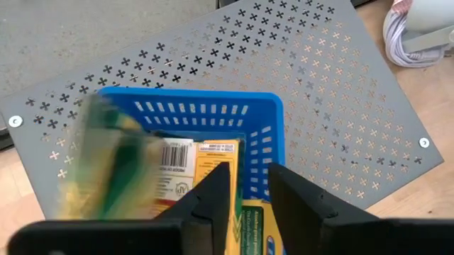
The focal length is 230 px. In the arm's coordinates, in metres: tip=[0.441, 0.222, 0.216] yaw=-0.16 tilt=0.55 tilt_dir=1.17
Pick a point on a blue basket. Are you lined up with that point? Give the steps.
Blue basket: pixel (228, 114)
Going straight down, the gripper lands at: (228, 170)
Gap right in the picture ≈ -0.005 m
Gap up in the picture ≈ 0.038 m
Picture right, in the arm's axes = (cos(yaw), sin(yaw)) = (cos(-0.16), sin(-0.16)) = (0.987, -0.159)
Picture up, in the arm's axes = (-sin(yaw), cos(yaw)) = (0.159, 0.987)
Move = gap right × picture right + gap up × picture up = -0.005 × (0.987, -0.159) + 0.038 × (0.159, 0.987) = (0.001, 0.038) m
Goal = tip + move = (0.441, 0.222) + (0.001, 0.038) = (0.442, 0.260) m
Distance to move = √(0.001² + 0.038²) = 0.038 m
Lined up (within 0.02 m)? 0.038 ≥ 0.02, so no
